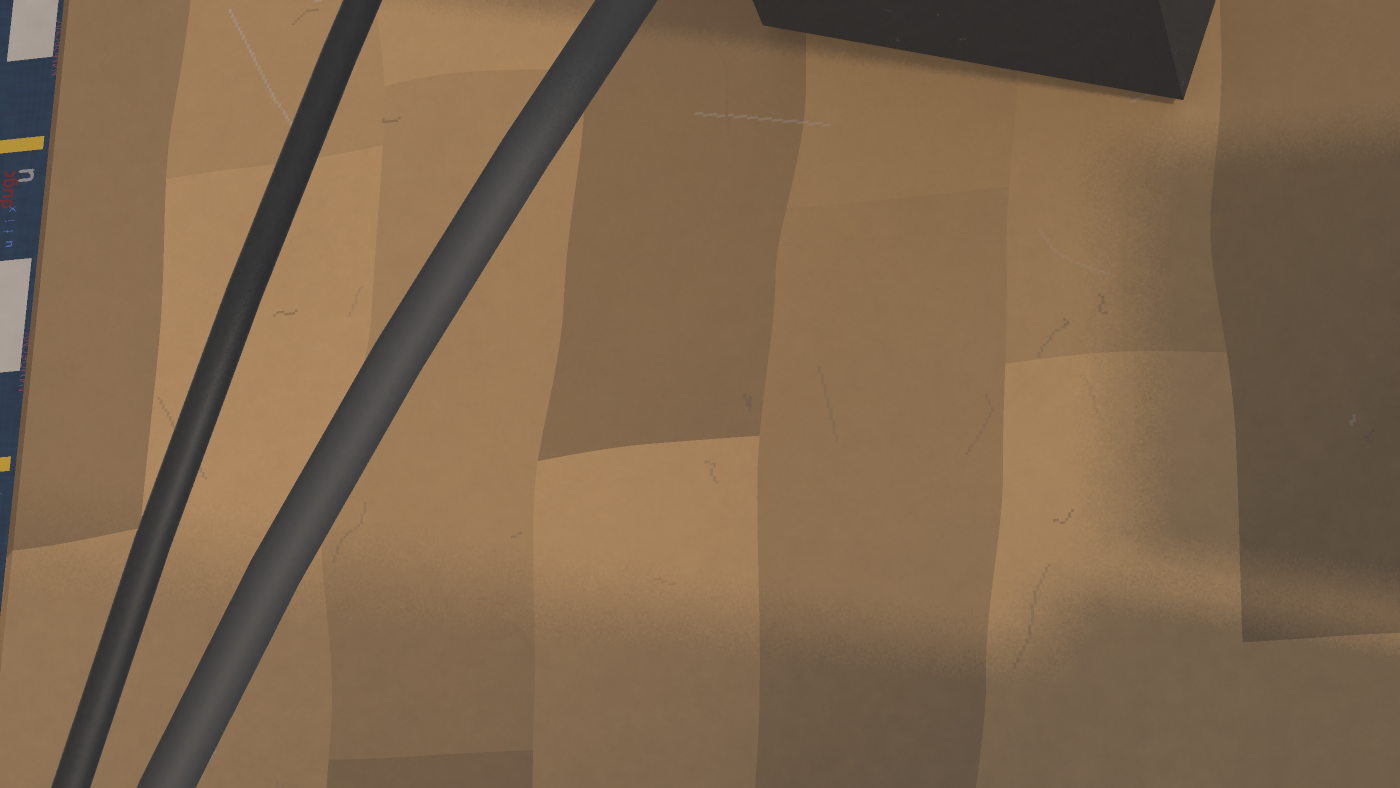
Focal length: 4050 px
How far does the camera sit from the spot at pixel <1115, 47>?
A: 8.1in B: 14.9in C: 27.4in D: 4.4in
C
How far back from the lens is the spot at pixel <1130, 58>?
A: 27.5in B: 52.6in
A
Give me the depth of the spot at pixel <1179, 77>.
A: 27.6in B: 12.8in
A
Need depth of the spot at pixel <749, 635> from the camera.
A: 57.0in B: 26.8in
B
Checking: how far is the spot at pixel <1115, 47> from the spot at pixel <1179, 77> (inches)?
0.5in
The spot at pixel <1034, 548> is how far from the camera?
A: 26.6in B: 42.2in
A
